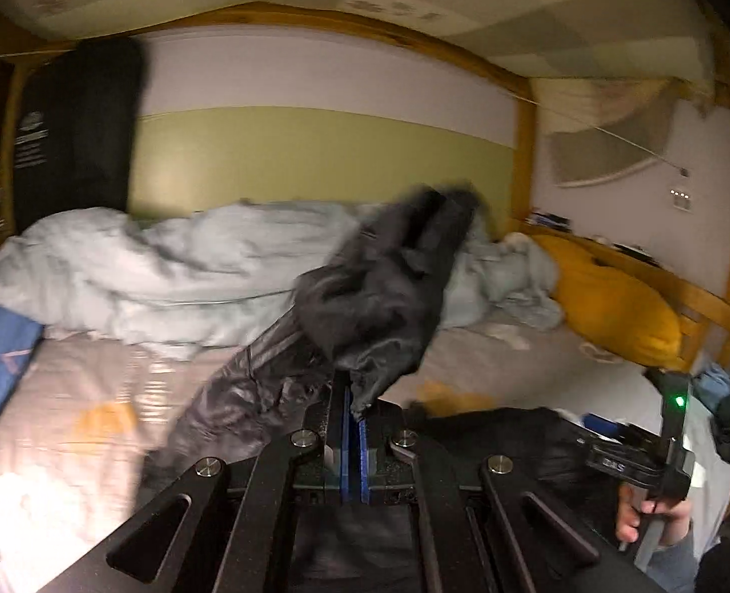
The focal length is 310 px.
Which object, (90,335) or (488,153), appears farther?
(488,153)

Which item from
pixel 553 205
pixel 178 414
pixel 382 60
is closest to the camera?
pixel 178 414

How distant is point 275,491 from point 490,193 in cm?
138.0

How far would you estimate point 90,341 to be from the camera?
478mm

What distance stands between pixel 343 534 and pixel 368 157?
39.72 inches

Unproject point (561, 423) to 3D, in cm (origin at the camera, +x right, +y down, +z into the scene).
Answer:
(30.2, 19.2, 37.4)

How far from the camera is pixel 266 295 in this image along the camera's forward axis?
600 millimetres

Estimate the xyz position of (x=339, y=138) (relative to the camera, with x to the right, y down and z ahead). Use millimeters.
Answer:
(-79, -512, 904)

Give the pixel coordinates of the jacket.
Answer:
(383, 285)

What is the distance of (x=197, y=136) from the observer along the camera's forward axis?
732 mm

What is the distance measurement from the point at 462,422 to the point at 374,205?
675mm

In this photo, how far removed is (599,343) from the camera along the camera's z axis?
713mm

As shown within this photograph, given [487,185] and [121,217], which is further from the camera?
[487,185]

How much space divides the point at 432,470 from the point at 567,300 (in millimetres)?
1001

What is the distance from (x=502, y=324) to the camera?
31.59 inches

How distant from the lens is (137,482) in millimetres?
255

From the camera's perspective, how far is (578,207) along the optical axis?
1.006 meters

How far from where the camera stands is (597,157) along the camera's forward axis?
80.0 cm
